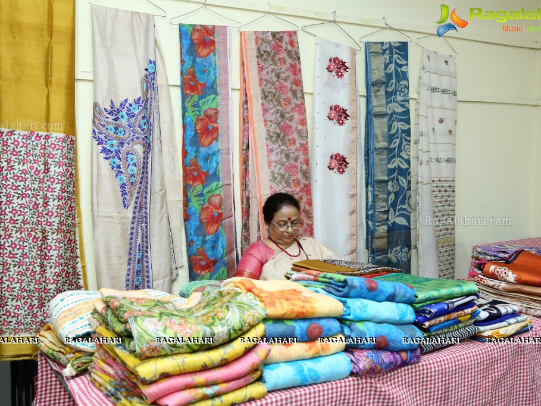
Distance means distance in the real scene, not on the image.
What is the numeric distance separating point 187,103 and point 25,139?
0.91 meters

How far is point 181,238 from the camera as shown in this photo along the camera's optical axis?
3085 mm

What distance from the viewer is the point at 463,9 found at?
418 centimetres

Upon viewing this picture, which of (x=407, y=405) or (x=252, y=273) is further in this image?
(x=252, y=273)

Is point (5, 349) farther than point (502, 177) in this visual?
No

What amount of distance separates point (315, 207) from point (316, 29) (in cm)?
121

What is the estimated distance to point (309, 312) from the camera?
1.31 m

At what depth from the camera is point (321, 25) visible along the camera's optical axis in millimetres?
3549

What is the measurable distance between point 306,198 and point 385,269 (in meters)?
1.64

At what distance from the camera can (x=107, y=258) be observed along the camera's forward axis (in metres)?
2.82

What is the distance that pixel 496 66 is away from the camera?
440cm

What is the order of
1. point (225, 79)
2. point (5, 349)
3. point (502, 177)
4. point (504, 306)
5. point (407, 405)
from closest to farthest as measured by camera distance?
point (407, 405), point (504, 306), point (5, 349), point (225, 79), point (502, 177)

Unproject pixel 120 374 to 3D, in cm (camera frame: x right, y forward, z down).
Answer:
(-35, 120, 40)

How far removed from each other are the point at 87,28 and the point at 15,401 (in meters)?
1.93

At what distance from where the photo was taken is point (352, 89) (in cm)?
359

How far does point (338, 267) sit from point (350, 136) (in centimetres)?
201

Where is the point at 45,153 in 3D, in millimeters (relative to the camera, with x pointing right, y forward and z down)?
(-1143, 2641, -253)

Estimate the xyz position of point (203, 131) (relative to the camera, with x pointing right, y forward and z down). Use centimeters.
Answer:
(-40, 312, -43)

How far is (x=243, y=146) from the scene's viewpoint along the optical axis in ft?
10.7

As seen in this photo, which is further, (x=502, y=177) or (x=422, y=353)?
(x=502, y=177)

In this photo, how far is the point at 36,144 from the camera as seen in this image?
2.62 meters

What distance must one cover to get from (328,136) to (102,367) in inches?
99.0

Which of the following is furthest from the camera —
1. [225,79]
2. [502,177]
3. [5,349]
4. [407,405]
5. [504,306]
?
[502,177]
